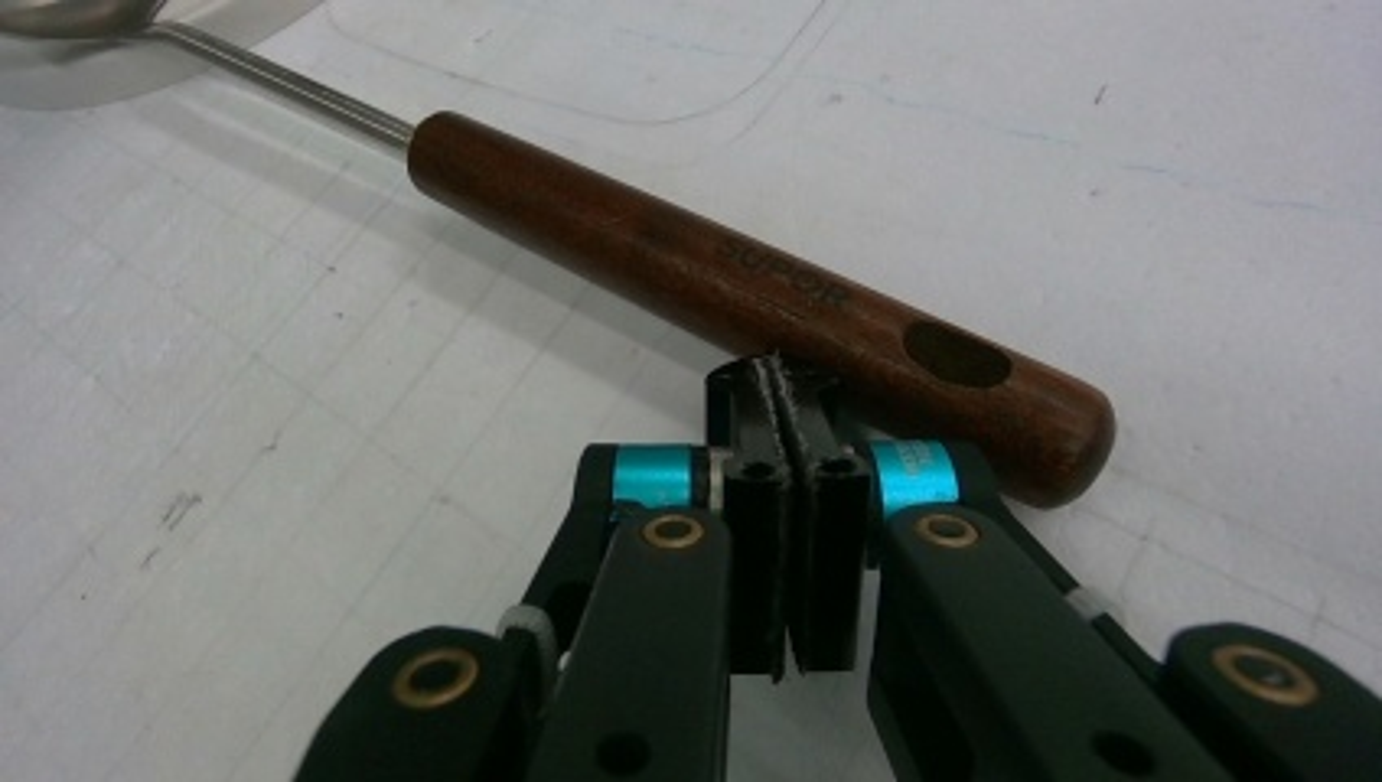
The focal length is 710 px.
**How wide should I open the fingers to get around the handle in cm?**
1.7 centimeters.

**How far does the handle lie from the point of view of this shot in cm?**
10.7 centimeters.

